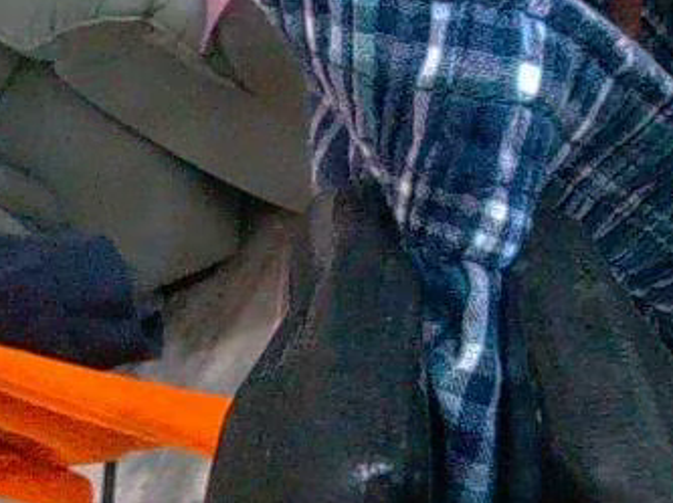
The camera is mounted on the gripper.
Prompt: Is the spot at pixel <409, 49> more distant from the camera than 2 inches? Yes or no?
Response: Yes.

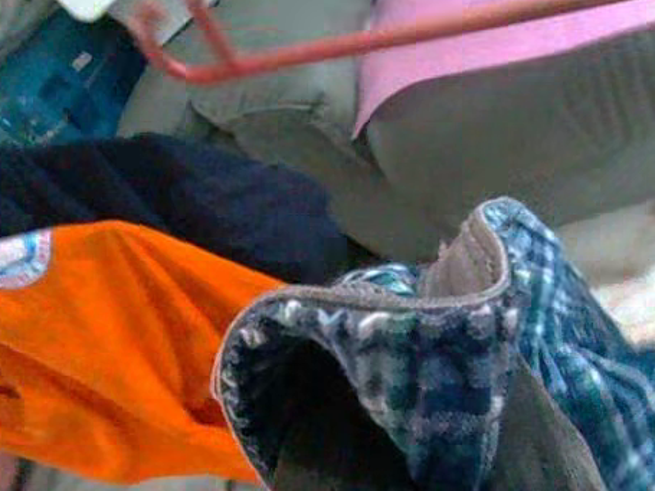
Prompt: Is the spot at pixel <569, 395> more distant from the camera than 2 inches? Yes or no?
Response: Yes.

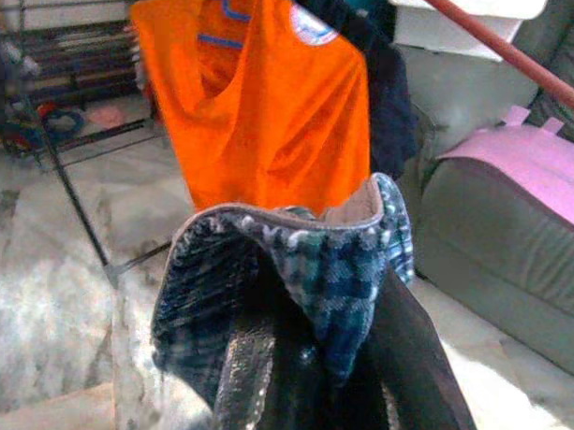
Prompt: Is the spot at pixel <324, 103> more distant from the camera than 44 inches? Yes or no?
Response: No.

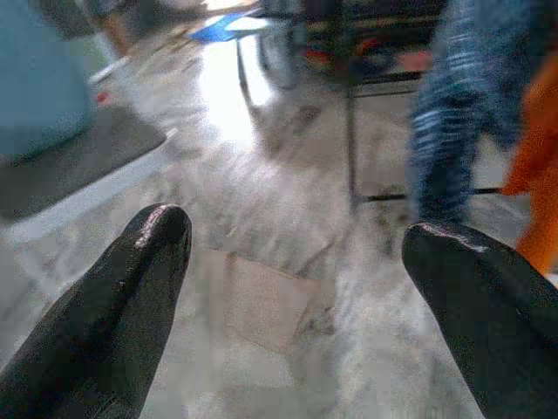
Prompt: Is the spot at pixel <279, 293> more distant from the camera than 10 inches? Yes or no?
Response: Yes.

